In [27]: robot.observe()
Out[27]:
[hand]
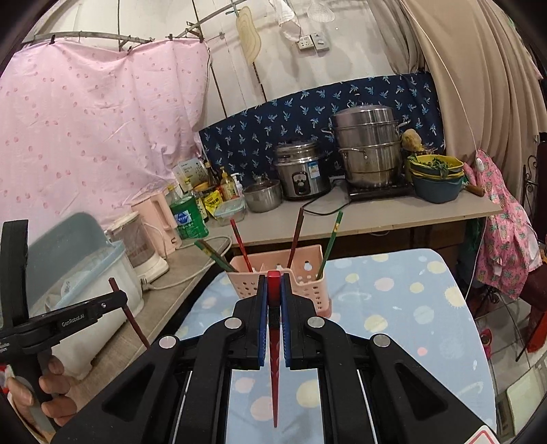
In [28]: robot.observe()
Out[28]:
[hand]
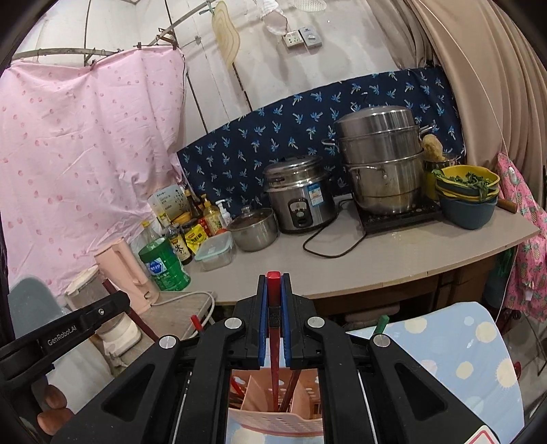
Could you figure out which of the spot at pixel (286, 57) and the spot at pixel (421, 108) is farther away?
The spot at pixel (286, 57).
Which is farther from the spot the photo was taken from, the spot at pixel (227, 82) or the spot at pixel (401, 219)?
Farther: the spot at pixel (227, 82)
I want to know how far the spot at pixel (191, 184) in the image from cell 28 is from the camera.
Approximately 113.3 cm.
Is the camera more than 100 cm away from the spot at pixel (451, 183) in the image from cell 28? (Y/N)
N
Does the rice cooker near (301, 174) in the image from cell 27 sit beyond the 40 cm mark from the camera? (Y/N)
Y
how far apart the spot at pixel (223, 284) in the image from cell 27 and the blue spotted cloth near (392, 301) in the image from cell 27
Around 47.5 cm.
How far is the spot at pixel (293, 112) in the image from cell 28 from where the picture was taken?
It's 84.0 cm away.
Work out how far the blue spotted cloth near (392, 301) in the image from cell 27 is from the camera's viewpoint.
Looks like 38.3 cm.
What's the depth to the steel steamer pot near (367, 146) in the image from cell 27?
About 69.2 cm.
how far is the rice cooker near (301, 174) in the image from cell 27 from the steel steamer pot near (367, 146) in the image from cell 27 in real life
My estimate is 32.6 cm.
